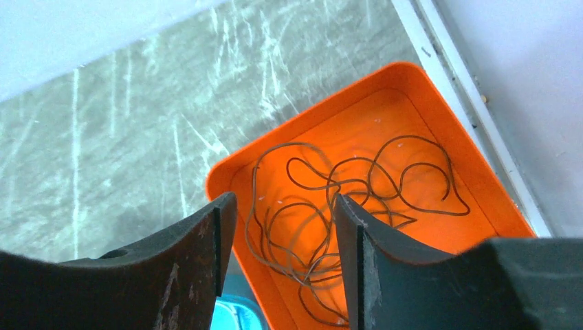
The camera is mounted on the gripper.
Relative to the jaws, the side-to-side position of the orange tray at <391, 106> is 9.0 centimetres right.
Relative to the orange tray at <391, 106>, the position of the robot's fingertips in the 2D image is lower.
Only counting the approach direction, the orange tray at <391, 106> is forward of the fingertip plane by 12.9 centimetres.
